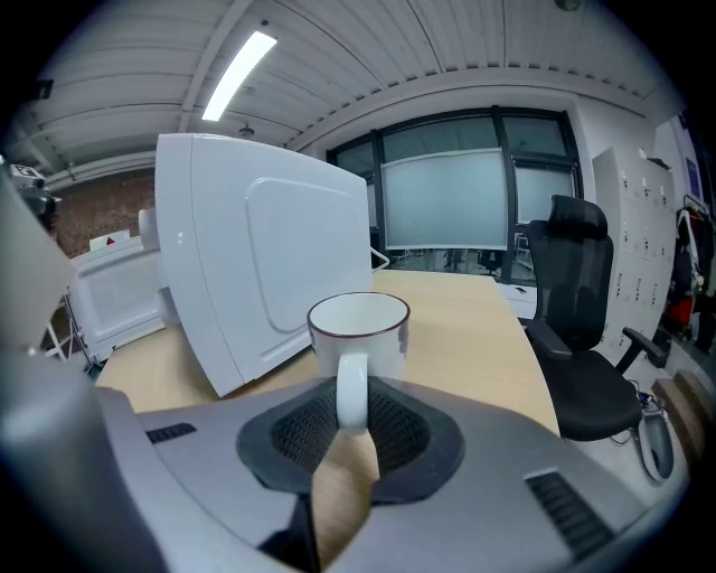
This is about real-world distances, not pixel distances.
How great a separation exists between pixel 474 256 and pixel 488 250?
0.199 metres

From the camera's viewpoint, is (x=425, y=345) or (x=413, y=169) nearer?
(x=425, y=345)

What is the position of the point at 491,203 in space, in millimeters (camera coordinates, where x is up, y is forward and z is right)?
(1090, 1591, 1642)

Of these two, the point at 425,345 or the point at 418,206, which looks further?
the point at 418,206

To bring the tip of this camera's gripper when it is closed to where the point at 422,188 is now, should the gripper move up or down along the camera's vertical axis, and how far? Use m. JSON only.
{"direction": "up", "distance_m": 1.462}

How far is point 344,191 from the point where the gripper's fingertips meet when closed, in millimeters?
255

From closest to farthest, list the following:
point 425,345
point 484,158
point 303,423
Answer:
1. point 303,423
2. point 425,345
3. point 484,158

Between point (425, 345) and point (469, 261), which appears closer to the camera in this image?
point (425, 345)

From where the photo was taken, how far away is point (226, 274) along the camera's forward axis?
134 mm

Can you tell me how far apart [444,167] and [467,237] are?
0.961 metres

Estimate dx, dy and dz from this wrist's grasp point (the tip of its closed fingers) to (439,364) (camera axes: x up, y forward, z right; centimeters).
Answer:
(-2.9, 7.2, 10.4)

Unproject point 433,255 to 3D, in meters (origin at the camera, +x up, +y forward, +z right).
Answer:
(0.536, 2.267, 1.109)

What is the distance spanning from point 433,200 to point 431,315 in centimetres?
228.3

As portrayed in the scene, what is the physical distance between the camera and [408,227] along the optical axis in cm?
226.6

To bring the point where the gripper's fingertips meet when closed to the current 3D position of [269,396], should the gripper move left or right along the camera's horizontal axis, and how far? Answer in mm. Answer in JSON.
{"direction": "left", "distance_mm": 40}

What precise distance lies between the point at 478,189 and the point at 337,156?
2.354m

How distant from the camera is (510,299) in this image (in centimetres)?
150.7

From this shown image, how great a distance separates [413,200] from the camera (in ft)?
6.933

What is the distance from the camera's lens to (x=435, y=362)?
18.4cm

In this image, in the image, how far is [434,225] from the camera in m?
2.066

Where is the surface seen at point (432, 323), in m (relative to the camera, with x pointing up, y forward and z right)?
(-0.050, 0.263, 0.126)

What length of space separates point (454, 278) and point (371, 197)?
2366mm

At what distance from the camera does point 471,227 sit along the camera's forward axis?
5.977ft

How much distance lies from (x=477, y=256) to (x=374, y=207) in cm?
163.1

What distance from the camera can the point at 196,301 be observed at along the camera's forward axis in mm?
114

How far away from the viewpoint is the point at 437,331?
240 mm

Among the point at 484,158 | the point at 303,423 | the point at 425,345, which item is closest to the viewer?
the point at 303,423
